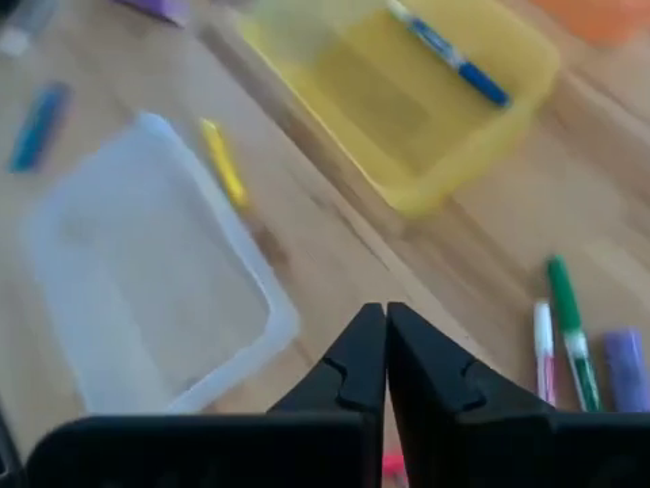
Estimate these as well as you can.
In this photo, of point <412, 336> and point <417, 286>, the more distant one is point <417, 286>.
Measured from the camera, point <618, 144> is 0.27m away.
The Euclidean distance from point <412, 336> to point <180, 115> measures 0.36m.
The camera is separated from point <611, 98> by 0.28m.
